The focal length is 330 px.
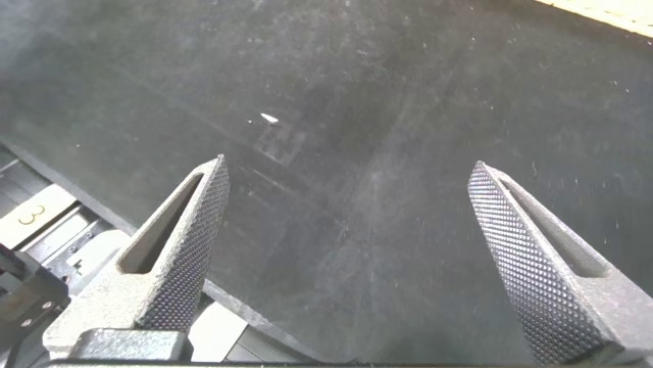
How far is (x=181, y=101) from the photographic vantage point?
1.390 ft

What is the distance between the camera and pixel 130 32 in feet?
1.522

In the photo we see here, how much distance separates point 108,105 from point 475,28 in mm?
476

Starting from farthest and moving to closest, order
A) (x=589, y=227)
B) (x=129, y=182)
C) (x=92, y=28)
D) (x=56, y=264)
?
(x=92, y=28) > (x=56, y=264) > (x=129, y=182) > (x=589, y=227)

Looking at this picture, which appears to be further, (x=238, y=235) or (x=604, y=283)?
(x=238, y=235)

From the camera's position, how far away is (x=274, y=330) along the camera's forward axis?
342 mm

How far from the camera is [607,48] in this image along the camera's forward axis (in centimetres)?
35.6

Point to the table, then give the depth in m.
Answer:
[409,102], 0.376 m

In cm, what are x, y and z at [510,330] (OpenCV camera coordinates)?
(17.4, 13.4, 30.7)

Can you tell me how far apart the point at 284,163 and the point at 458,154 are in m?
0.192

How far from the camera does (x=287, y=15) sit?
1.409 ft

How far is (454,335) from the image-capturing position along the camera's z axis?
31.3 centimetres

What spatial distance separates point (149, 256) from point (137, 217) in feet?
1.163

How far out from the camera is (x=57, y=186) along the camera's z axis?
46.5 cm

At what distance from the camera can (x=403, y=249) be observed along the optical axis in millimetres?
339

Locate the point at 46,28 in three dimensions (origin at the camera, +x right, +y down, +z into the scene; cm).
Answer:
(-41.5, -23.7, 48.9)

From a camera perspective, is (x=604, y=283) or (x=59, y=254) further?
(x=59, y=254)

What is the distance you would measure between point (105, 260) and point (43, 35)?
350mm
